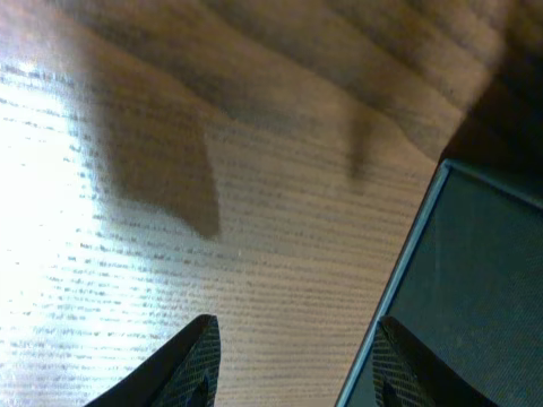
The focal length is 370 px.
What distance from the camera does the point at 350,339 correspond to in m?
0.156

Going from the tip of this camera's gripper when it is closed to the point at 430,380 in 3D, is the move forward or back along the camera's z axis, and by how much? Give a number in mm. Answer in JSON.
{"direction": "back", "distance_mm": 35}

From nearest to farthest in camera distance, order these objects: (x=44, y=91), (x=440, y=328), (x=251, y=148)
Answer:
(x=44, y=91) → (x=251, y=148) → (x=440, y=328)

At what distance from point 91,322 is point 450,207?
4.88 inches

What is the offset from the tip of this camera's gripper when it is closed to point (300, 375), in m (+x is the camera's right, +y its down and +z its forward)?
(0.008, 0.040, 0.062)

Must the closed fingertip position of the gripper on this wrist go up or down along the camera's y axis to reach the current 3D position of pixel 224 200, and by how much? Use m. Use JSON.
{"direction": "up", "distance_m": 0.035}

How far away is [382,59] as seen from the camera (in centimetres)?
10.4

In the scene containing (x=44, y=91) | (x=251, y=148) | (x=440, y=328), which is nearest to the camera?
(x=44, y=91)

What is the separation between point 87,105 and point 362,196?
85 millimetres

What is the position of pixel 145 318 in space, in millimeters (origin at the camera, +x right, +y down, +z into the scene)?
(-40, 37, 120)

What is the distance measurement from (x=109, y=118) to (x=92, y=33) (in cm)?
1.9

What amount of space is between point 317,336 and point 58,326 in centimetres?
9.2

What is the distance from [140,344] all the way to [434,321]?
10.3 cm

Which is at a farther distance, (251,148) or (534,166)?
(534,166)

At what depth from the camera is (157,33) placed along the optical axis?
86mm

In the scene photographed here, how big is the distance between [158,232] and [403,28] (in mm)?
91

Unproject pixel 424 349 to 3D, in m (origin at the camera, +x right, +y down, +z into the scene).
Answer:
(0.031, 0.030, 0.072)

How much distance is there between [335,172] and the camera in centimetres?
11.6

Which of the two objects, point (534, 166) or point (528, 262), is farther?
point (534, 166)

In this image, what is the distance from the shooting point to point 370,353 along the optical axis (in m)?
0.159

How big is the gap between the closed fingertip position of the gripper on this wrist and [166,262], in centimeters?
4.4

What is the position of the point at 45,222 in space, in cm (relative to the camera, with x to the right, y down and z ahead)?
(-5.8, 0.5, 9.8)

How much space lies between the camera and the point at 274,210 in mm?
116

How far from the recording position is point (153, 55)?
0.287ft

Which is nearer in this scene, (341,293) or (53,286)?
(53,286)

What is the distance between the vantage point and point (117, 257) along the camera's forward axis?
0.353ft

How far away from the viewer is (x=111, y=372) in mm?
125
